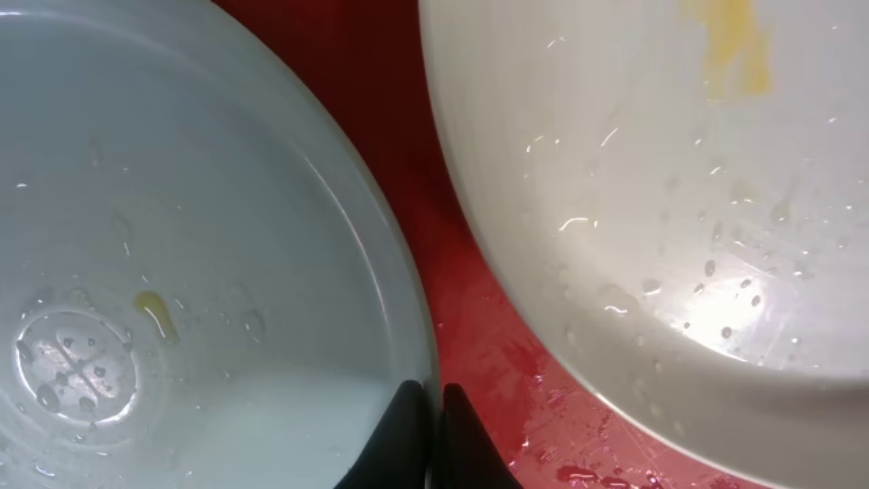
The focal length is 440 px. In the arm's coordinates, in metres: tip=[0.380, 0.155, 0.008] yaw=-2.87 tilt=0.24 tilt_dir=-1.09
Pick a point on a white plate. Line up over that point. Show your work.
White plate: pixel (653, 122)
Where the gripper would land: (432, 381)
Error right in the image: about 0.045 m
Error up in the image: about 0.059 m
Image right, in the arm's axes = (cos(yaw), sin(yaw)) = (cos(-2.87), sin(-2.87)) = (-0.963, -0.268)
Image up, in the arm's axes = (-sin(yaw), cos(yaw)) = (0.268, -0.963)
Move = error right * image right + error up * image up = 0.045 * (-0.963, -0.268) + 0.059 * (0.268, -0.963) = (-0.028, -0.069) m
New position = tip + move = (0.380, 0.155) + (-0.028, -0.069) = (0.352, 0.086) m
Distance to move = sqrt((-0.028)^2 + (-0.069)^2) = 0.074 m
Already lined up (within 0.02 m)? 0.074 >= 0.02, so no
